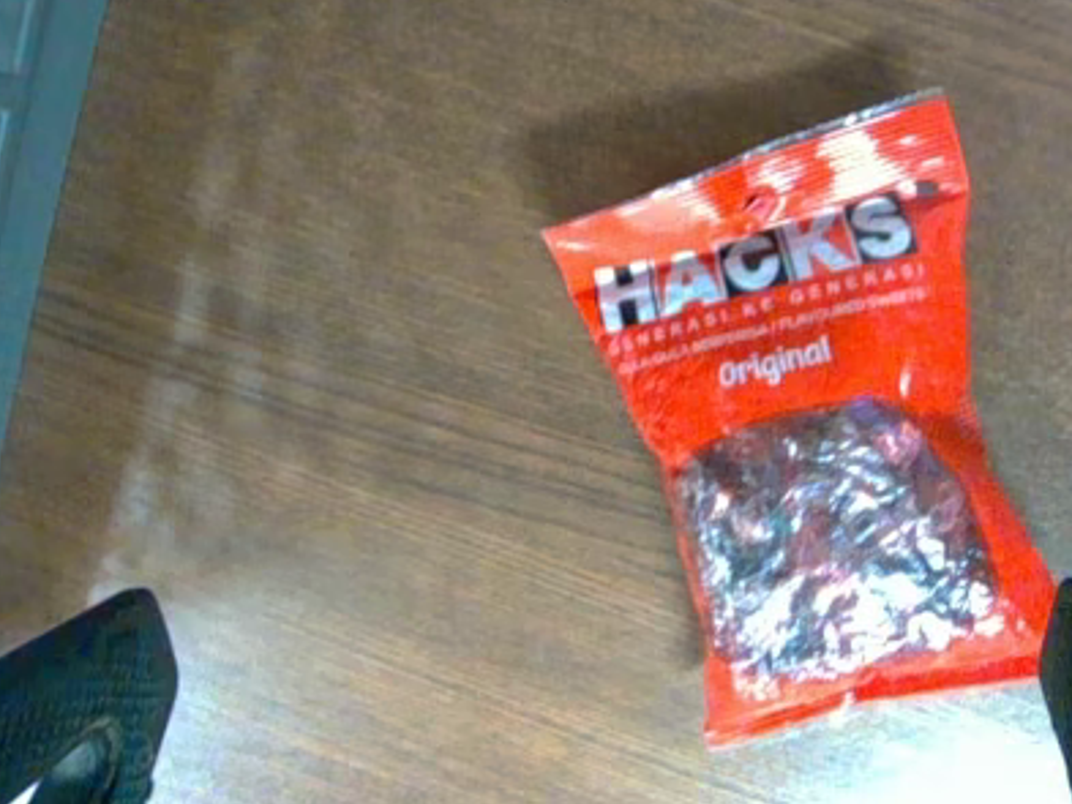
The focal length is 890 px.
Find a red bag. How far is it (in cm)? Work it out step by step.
Position in the image: (765, 282)
Edges: (742, 156), (914, 690)
Span in the image = sqrt((914 - 742)**2 + (690 - 156)**2) = 561 px
Real span ~ 15.9 cm
Depth = focal length * real span / span in the image = 890 * 15.9 / 561 = 25.2 cm
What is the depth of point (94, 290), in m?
0.290
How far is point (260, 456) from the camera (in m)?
0.291
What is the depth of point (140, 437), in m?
0.295
